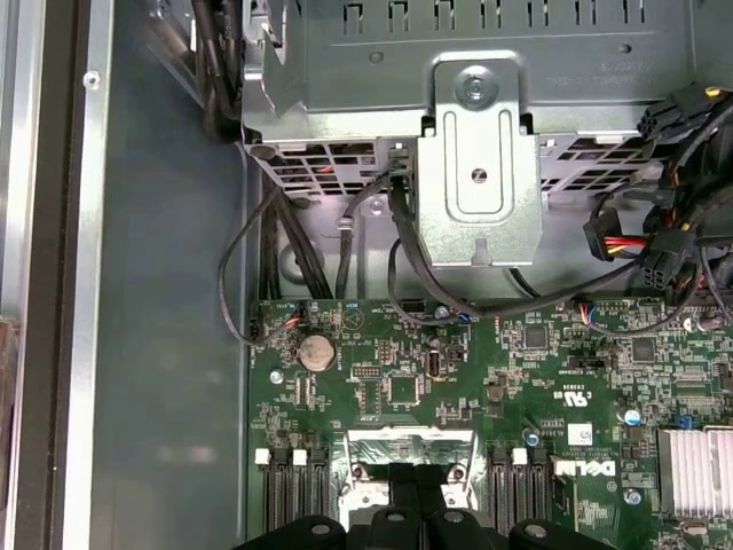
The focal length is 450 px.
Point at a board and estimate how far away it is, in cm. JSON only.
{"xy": [520, 380], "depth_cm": 25.1}
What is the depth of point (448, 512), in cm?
10.8
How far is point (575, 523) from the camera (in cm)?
21.2
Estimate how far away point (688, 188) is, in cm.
17.9
